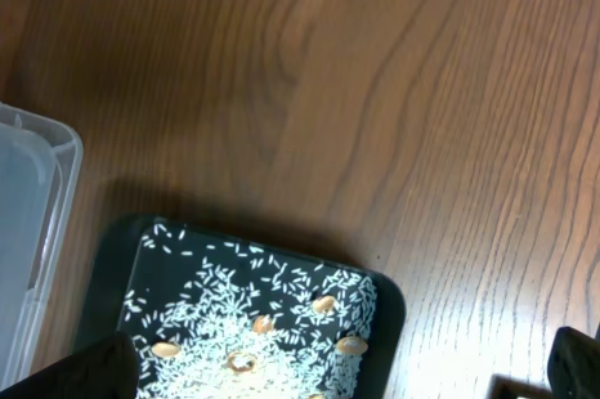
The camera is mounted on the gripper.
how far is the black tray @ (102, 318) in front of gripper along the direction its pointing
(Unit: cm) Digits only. 15.0
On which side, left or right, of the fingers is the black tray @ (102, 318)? left
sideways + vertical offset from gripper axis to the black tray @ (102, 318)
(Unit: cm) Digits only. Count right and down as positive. [-15.6, 10.7]
